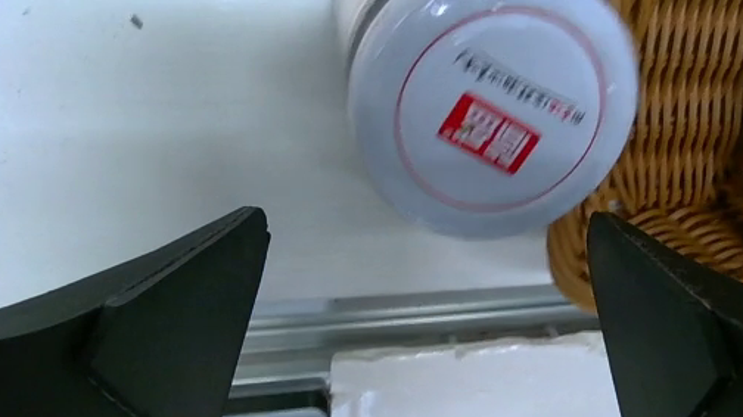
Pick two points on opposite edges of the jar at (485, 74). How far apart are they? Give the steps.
Physical size ≈ 5.9 cm
Opposite edges: (349, 95), (634, 52)
Size in pixels = √((634 - 349)² + (95 - 52)²) = 288 px
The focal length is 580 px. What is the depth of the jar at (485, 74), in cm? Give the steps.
Depth = focal length × physical size / size in pixels = 580 × 5.9 / 288 = 11.9 cm
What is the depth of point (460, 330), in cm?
27.4
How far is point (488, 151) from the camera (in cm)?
12.1
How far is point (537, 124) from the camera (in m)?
0.121
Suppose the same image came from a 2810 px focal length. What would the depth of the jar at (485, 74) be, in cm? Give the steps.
Depth = focal length × physical size / size in pixels = 2810 × 5.9 / 288 = 57.6 cm
